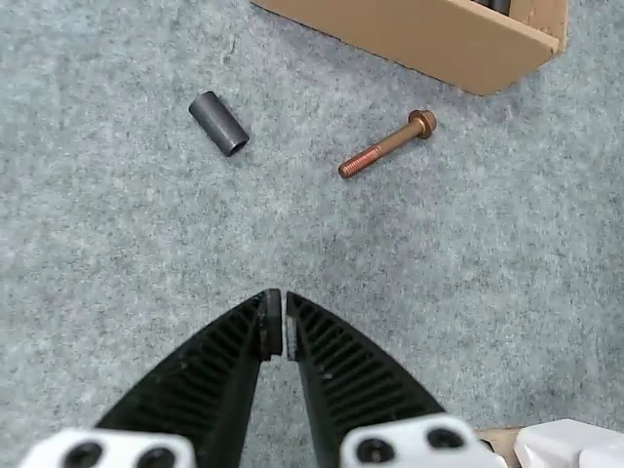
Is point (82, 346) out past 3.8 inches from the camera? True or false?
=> true
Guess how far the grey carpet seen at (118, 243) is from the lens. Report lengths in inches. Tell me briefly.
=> In this image, the depth of the grey carpet seen at (118, 243) is roughly 8.9 inches.
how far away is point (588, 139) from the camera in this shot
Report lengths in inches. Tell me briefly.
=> Relative to the camera, point (588, 139) sits at a depth of 12.6 inches.
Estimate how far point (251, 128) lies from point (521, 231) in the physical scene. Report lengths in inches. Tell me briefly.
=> The real-world distance between point (521, 231) and point (251, 128) is approximately 7.4 inches.
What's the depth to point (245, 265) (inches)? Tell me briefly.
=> Measured from the camera, point (245, 265) is 9.5 inches away.
